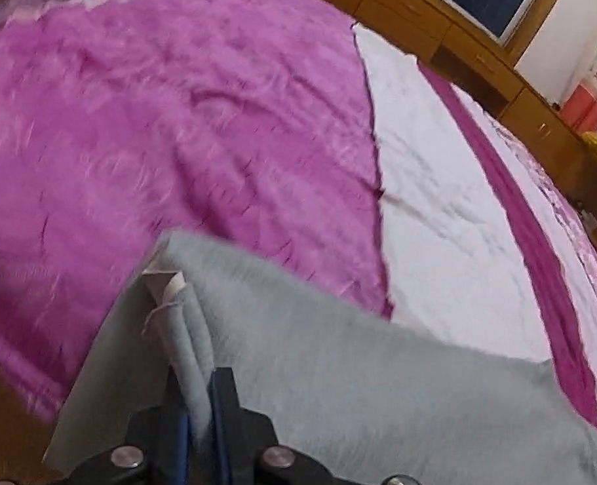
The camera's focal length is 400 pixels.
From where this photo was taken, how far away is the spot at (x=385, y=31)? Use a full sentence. The z-distance from the camera to the spot at (x=385, y=31) is 84.5 inches.
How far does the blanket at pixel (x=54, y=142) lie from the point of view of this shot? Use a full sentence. Seen from the camera, the blanket at pixel (x=54, y=142) lies at a depth of 8.1 inches.
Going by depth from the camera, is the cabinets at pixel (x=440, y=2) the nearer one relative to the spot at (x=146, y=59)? No
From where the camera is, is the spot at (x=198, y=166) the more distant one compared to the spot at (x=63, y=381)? Yes
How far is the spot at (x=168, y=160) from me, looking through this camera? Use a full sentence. The camera sees the spot at (x=168, y=160) at a depth of 9.8 inches.
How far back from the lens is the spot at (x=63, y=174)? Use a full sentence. The image puts the spot at (x=63, y=174) at a depth of 7.5 inches.
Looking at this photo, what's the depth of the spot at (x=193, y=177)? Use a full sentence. In this image, the depth of the spot at (x=193, y=177) is roughly 9.6 inches.
